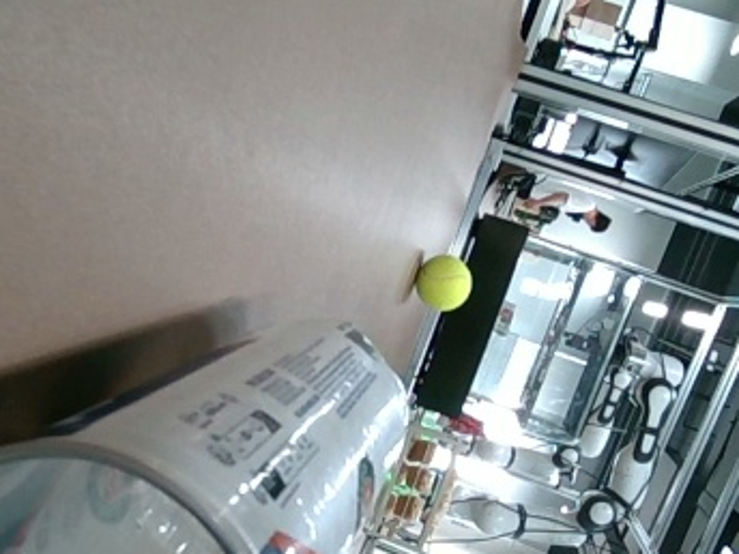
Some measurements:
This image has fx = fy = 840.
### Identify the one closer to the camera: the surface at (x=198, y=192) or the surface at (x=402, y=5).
surface at (x=198, y=192)

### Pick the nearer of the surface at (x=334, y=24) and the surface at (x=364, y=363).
surface at (x=364, y=363)

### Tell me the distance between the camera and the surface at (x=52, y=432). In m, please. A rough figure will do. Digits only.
0.14

